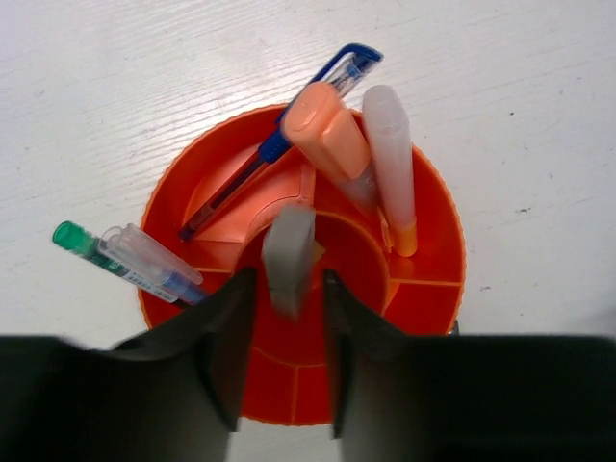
Tell me the along-axis distance from the gripper's tips to the round ribbed orange plastic tub at 416,291. I need it in inches. Round it.
Answer:
Something like 1 in.
In which direction and by how much should the end effector translate sideways to align with the round ribbed orange plastic tub at 416,291 (inches)? Round it.
Answer:
3 in to the right, approximately.
